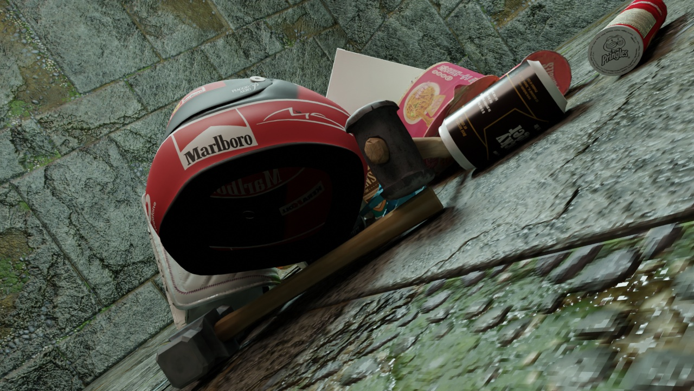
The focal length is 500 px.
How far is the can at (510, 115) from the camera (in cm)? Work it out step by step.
Endpoints: (450, 154), (553, 80)
True span: about 14.4 cm
Span in pixels = sqrt((553 - 450)^2 + (154 - 80)^2) = 127 px
Distance from the camera = focal length * true span / span in pixels = 500 * 14.4 / 127 = 56.7 cm
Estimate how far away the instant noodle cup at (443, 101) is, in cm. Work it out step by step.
Endpoints: (491, 75), (437, 176)
True span: about 17.1 cm
Span in pixels = sqrt((491 - 437)^2 + (176 - 75)^2) = 115 px
Distance from the camera = focal length * true span / span in pixels = 500 * 17.1 / 115 = 74.3 cm
